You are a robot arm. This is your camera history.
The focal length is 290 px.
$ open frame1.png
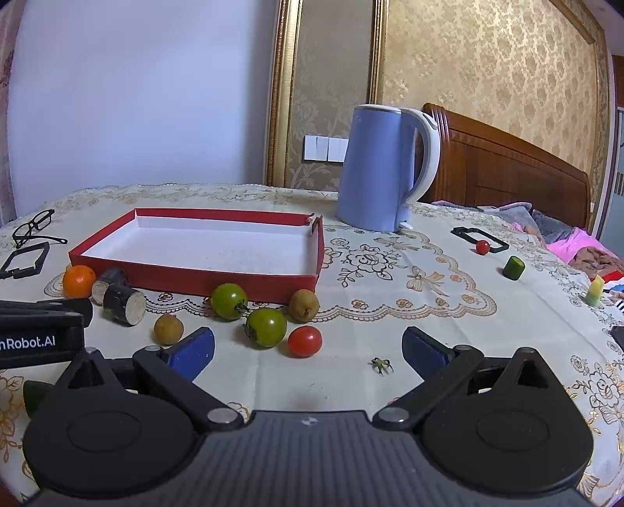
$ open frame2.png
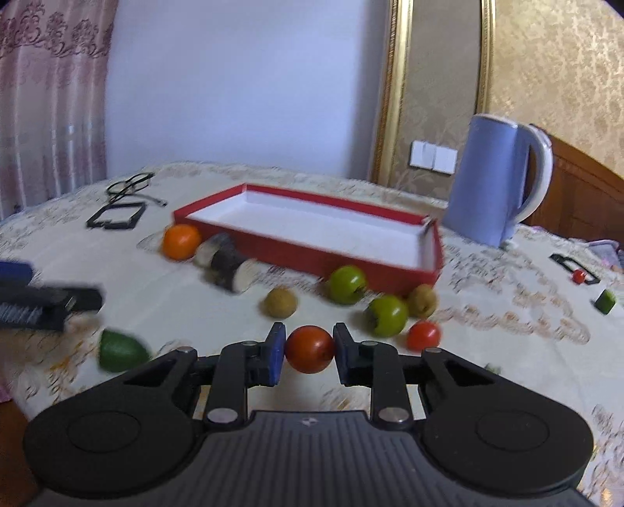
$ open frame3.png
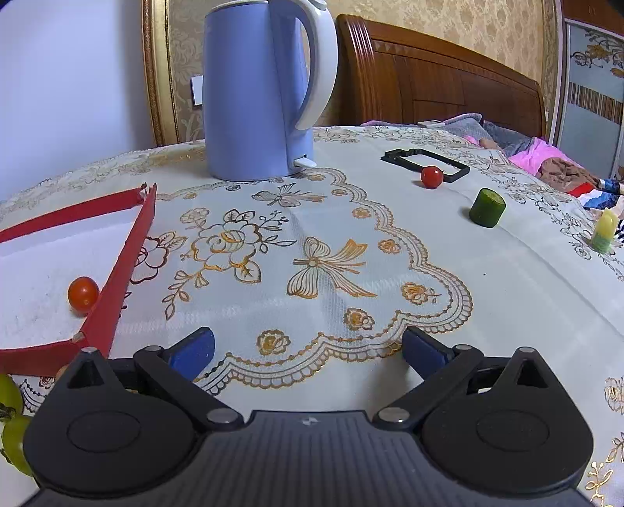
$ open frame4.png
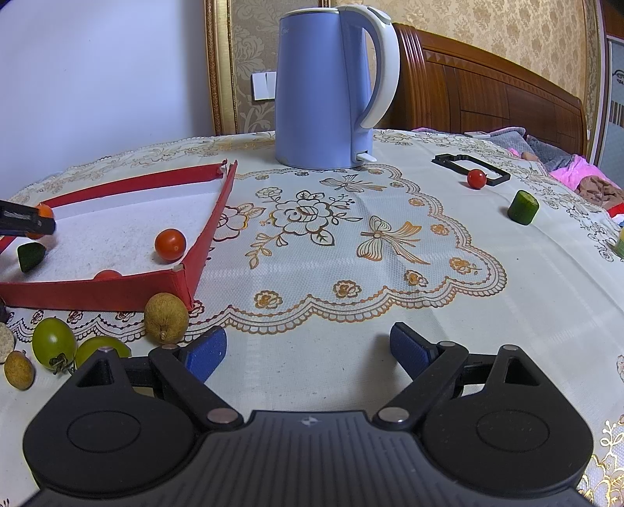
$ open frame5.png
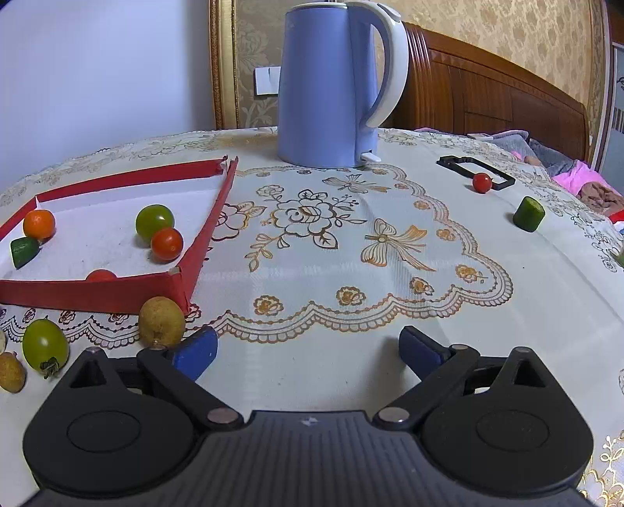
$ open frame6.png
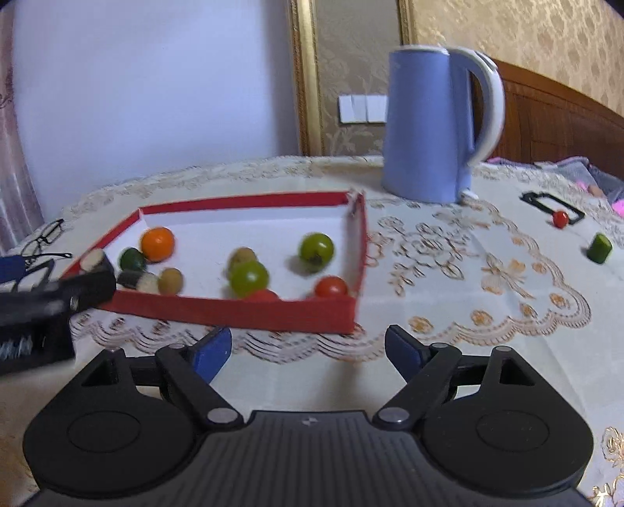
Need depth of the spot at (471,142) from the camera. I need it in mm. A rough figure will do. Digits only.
340

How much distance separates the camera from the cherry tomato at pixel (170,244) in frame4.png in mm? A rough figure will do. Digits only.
206

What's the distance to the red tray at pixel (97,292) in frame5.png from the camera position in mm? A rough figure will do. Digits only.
146

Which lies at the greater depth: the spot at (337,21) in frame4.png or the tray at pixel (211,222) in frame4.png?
spot at (337,21) in frame4.png

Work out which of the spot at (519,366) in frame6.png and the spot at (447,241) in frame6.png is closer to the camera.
spot at (519,366) in frame6.png

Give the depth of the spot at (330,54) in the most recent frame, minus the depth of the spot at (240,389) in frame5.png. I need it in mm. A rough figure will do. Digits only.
590

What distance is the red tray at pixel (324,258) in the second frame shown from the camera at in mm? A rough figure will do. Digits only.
280

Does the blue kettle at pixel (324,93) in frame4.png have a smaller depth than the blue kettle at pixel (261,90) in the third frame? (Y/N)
N.

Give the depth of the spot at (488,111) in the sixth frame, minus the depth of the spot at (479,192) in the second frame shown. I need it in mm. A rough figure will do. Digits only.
-154

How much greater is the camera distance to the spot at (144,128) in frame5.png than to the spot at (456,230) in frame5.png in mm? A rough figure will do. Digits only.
526

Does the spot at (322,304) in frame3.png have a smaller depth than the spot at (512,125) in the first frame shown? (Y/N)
Y.

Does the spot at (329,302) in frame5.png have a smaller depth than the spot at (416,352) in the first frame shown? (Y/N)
N.

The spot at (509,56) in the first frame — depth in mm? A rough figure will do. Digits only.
986

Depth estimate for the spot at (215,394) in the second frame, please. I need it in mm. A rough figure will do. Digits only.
65

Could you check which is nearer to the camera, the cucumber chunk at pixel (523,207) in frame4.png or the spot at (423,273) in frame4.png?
spot at (423,273) in frame4.png

